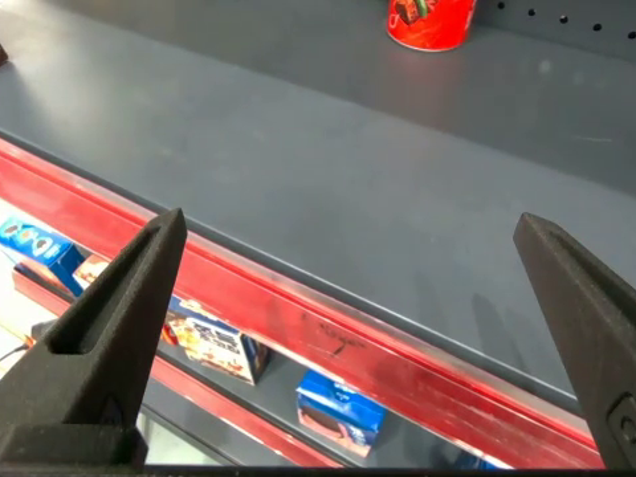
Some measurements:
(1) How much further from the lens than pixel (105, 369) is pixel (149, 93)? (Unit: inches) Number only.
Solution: 9.6
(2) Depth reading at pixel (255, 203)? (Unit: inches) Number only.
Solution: 10.0
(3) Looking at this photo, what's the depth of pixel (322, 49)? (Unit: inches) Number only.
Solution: 14.0
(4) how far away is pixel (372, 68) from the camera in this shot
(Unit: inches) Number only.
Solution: 13.3
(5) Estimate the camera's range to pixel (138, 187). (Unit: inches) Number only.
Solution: 10.4
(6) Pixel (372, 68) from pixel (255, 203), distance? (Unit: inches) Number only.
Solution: 6.4
